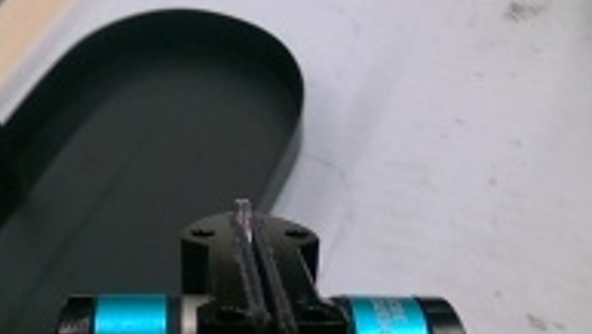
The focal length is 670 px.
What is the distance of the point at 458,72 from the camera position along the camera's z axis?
43.3cm

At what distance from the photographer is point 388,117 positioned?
0.41 m

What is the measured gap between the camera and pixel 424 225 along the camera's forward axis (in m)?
0.36

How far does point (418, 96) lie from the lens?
41.9 centimetres

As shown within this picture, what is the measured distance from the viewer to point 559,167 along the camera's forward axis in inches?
15.24

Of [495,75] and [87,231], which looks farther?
[495,75]

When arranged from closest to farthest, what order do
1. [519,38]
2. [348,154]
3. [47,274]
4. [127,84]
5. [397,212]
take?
[47,274] → [397,212] → [348,154] → [127,84] → [519,38]

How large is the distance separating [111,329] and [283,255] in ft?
0.10

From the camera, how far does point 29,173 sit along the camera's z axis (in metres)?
0.37

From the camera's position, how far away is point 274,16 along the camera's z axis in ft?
1.52

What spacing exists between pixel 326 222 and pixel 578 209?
127mm

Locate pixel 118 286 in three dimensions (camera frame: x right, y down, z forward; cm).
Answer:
(-9.0, 6.0, 32.6)

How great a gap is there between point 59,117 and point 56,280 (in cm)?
11.3

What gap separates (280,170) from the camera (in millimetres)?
350

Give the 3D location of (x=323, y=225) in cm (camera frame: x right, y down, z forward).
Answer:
(1.3, 3.1, 35.6)

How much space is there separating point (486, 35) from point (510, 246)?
159mm

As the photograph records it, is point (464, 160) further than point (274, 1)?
No

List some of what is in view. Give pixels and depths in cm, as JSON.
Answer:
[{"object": "black tray", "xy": [173, 133], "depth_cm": 39.4}]
